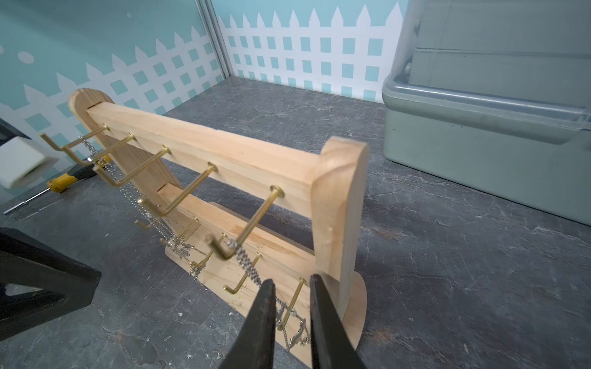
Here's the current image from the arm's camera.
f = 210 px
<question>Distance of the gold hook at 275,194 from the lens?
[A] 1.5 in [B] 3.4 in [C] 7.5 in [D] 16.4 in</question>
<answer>B</answer>
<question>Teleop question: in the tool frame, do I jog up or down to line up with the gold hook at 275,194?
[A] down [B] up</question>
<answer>B</answer>
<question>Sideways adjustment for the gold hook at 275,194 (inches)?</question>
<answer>0.3 in to the left</answer>
